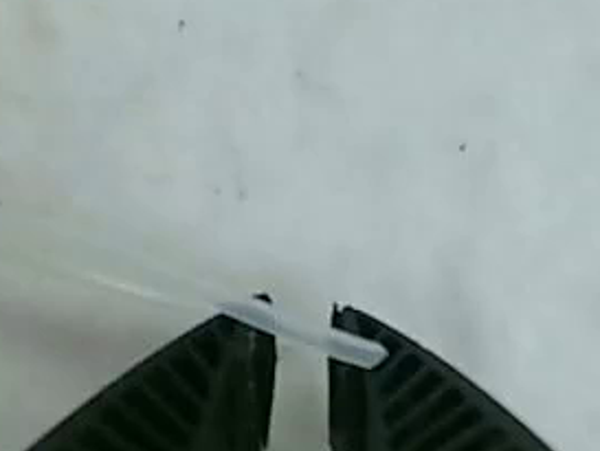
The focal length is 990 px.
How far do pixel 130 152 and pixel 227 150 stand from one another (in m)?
0.017

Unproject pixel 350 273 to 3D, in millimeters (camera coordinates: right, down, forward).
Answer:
(9, 8, 172)

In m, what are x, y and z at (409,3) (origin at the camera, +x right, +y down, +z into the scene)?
(0.020, -0.040, 0.175)

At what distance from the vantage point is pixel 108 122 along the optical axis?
0.581 feet

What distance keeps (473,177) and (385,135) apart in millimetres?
17

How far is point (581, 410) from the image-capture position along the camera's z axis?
0.166 metres

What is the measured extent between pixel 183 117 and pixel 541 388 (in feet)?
0.256

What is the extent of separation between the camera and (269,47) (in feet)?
0.577

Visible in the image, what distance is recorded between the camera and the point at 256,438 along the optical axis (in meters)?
0.135

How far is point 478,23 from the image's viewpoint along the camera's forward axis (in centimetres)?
17.4

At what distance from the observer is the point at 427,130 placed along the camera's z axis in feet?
0.566

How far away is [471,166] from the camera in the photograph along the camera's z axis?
0.172 meters

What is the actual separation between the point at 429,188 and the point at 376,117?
16 millimetres

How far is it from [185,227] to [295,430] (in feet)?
0.131

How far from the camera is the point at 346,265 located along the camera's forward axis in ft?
0.563

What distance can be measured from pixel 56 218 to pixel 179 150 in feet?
0.081

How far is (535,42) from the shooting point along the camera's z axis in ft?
0.567

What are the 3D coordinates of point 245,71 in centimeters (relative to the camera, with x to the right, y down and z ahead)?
(-1.0, -2.7, 17.6)
